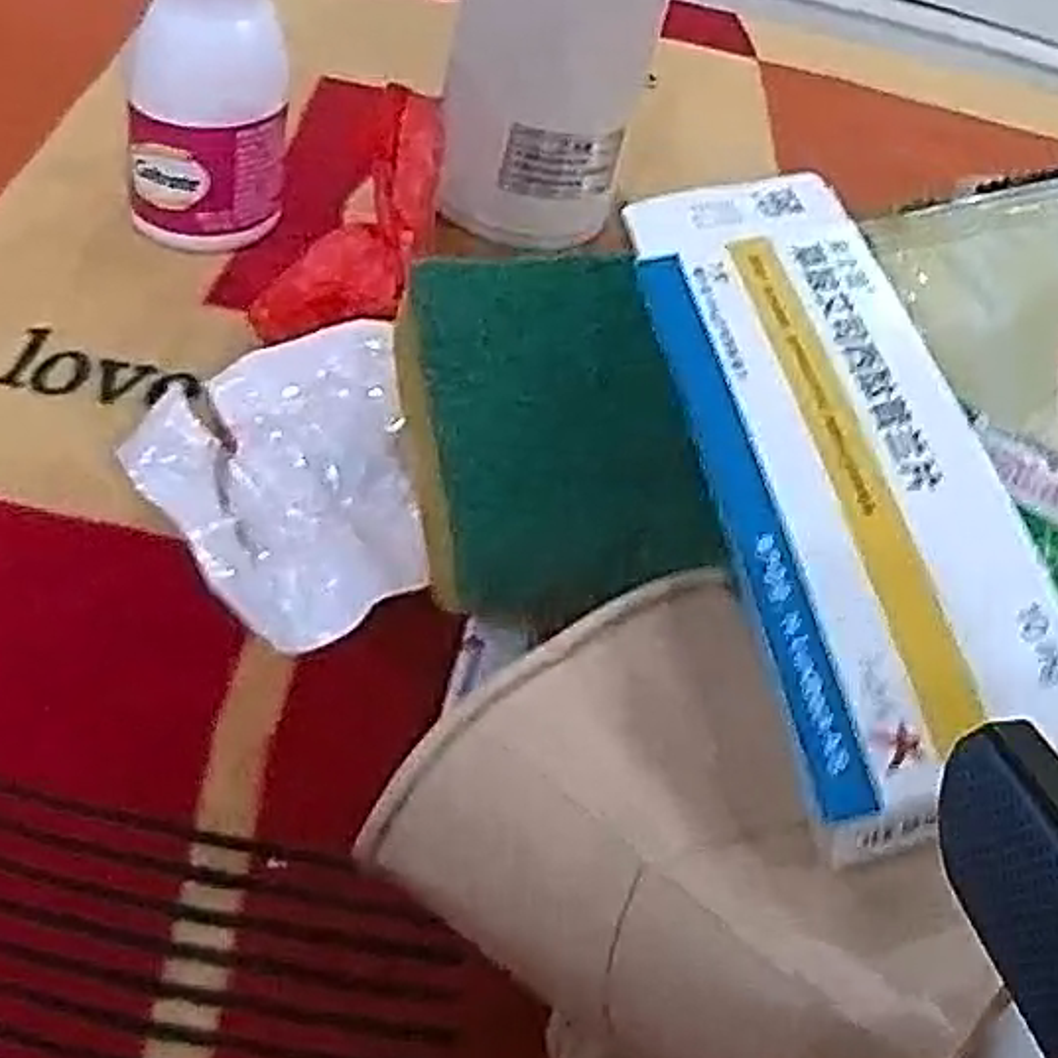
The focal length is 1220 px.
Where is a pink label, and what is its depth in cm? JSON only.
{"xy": [211, 176], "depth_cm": 35.2}
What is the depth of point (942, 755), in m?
0.142
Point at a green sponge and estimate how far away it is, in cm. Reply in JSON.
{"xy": [548, 436], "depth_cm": 21.7}
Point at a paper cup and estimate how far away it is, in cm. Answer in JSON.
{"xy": [647, 889], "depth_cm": 14.8}
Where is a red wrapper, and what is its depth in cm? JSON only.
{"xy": [361, 239], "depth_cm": 30.0}
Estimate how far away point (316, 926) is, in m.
0.214
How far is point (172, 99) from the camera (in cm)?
33.8
